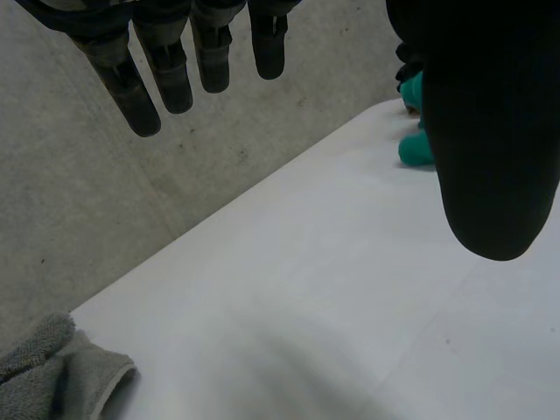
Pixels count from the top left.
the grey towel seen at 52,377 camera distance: 32.3cm
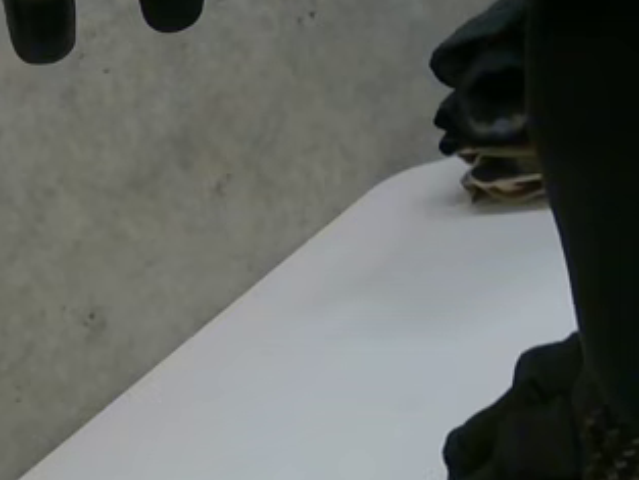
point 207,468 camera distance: 51.1cm
